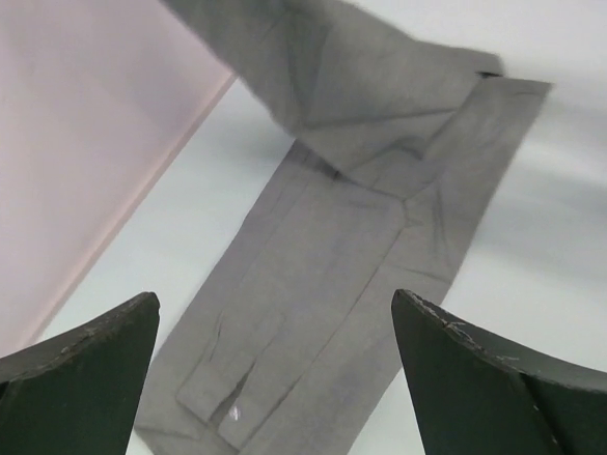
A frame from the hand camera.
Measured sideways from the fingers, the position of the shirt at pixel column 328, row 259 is 0.063 m to the right.
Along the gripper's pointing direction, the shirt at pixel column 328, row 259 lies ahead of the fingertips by 0.209 m.
